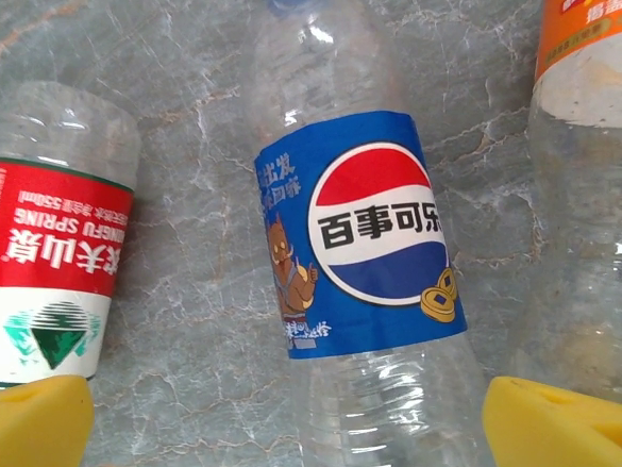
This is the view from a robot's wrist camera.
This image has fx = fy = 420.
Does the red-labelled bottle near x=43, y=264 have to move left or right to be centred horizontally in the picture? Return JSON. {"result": "right"}
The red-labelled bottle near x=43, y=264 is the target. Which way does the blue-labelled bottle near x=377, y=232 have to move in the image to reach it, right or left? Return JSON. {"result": "left"}
